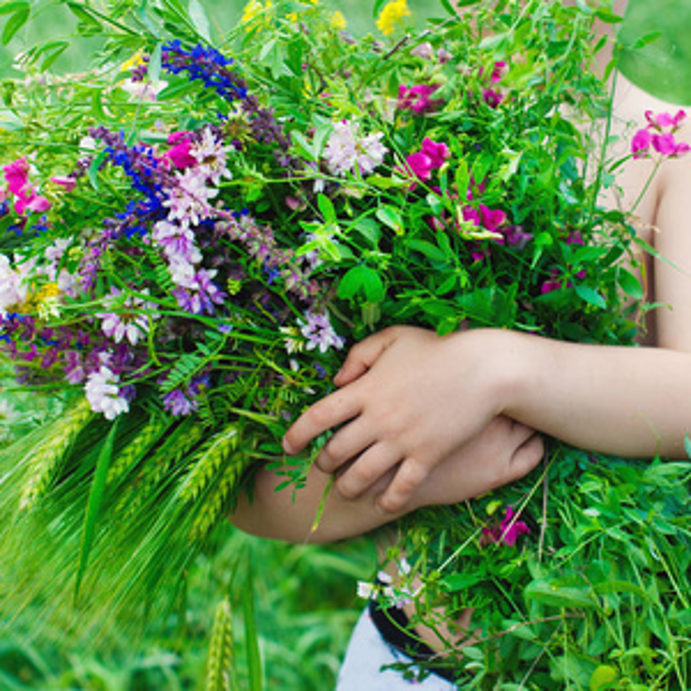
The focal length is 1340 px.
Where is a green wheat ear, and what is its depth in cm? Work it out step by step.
Position in the image: (213, 480)
Opposite edges: (192, 540), (233, 424)
Apparent size = √((233 − 192)² + (540 − 424)²) = 123 px
Physical size ≈ 7.0 cm
Depth = focal length × physical size ÷ apparent size = 1340 × 7.0 ÷ 123 = 76.3 cm
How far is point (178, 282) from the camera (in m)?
0.70
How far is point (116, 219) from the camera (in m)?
0.70
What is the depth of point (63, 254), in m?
0.72
